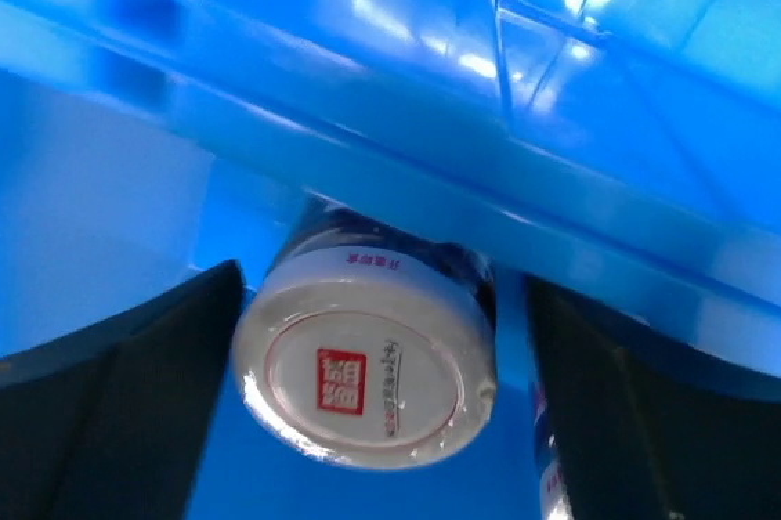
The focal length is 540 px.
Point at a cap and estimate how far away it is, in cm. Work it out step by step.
Position in the image: (365, 353)
Edges: (234, 357), (494, 357)
Apparent size = 494 − 234 = 260 px
Physical size ≈ 6.0 cm
Distance = focal length × physical size ÷ apparent size = 540 × 6.0 ÷ 260 = 12.5 cm
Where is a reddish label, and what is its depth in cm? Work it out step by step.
Position in the image: (340, 369)
Edges: (318, 381), (364, 381)
Apparent size = 364 − 318 = 46 px
Physical size ≈ 1.1 cm
Distance = focal length × physical size ÷ apparent size = 540 × 1.1 ÷ 46 = 12.9 cm
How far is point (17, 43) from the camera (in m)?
0.079
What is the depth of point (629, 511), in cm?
8.2
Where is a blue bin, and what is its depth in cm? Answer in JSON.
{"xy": [144, 0], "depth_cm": 7.4}
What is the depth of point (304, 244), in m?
0.126
